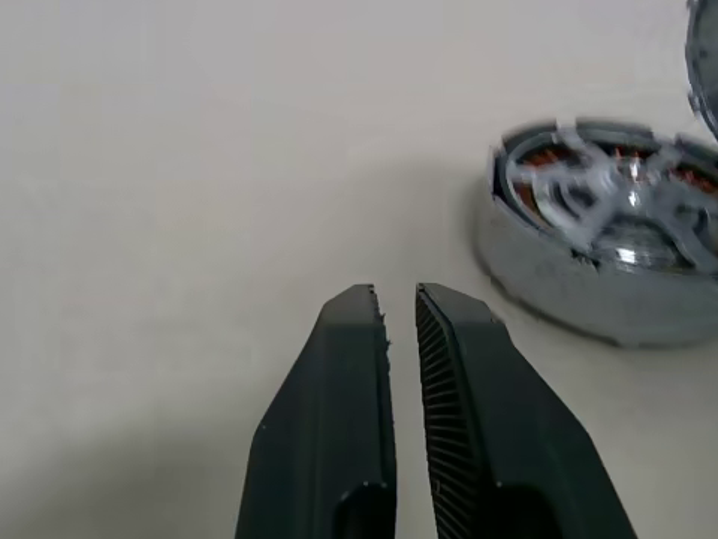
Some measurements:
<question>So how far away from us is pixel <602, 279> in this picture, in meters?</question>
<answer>It's about 0.169 meters away.</answer>
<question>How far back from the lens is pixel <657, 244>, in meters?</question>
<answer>0.178 meters.</answer>
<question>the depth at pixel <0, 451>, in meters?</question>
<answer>About 0.138 meters.</answer>
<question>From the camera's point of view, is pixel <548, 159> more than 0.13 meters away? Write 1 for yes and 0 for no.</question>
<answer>1</answer>
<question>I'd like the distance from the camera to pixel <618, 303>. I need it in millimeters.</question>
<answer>The camera is 171 millimeters from pixel <618, 303>.</answer>
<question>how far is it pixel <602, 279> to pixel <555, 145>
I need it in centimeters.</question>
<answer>The distance is about 6.7 centimeters.</answer>
